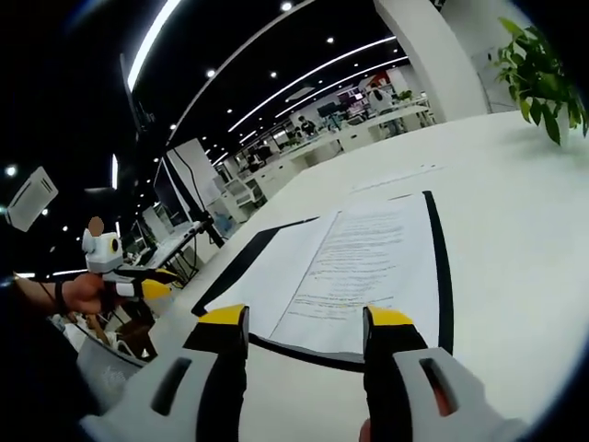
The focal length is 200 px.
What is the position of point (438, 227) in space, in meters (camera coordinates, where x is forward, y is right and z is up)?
(0.230, 0.196, -0.003)

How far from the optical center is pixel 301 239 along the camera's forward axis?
404 millimetres

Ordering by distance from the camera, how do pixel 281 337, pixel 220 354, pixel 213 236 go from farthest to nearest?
pixel 213 236
pixel 281 337
pixel 220 354

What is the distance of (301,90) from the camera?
16.190 ft

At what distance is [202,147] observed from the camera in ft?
15.542

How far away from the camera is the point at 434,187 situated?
1.036ft

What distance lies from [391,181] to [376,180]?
0.173 feet

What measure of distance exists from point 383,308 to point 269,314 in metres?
0.155

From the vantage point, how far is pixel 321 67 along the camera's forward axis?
369.8 cm

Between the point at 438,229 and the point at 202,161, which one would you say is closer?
the point at 438,229

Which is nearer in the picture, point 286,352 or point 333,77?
point 286,352

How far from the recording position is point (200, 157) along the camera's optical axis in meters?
4.268

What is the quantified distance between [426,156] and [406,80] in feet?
23.864

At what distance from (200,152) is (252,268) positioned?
5062 mm

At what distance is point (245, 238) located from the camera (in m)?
0.629

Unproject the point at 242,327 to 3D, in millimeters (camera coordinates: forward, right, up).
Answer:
(83, -29, -50)

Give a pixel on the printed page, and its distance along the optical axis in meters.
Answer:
(368, 259), 0.249 meters

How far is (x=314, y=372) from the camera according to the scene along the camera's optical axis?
155mm
